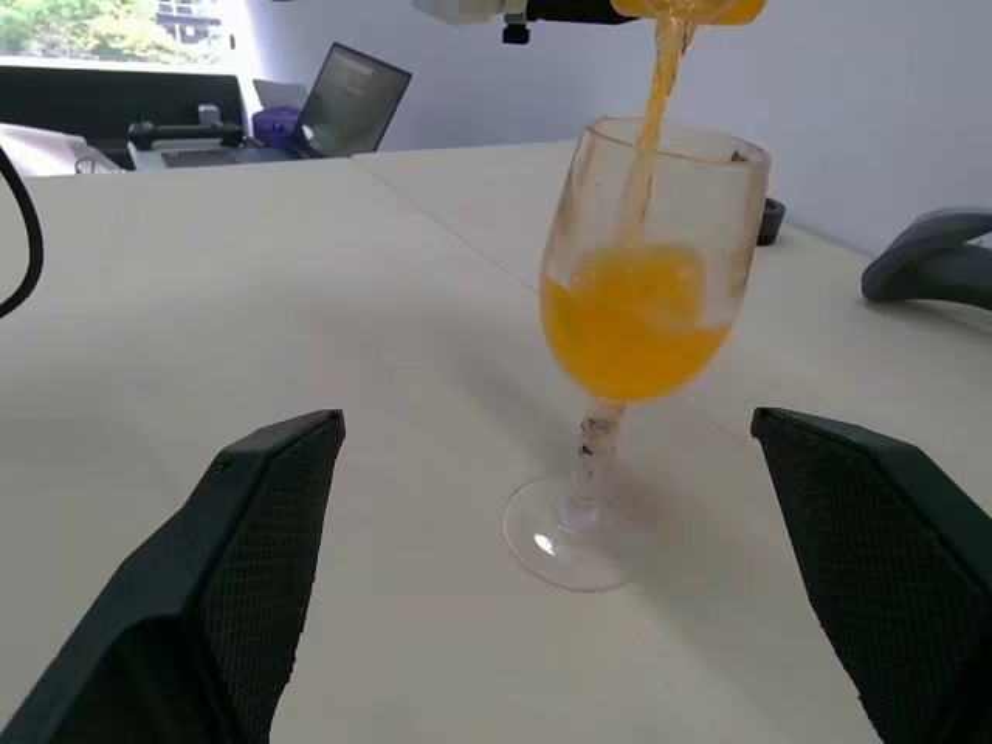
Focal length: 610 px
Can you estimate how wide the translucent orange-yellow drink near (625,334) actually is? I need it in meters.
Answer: 0.050
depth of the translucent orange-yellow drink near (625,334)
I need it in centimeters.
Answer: 18.0
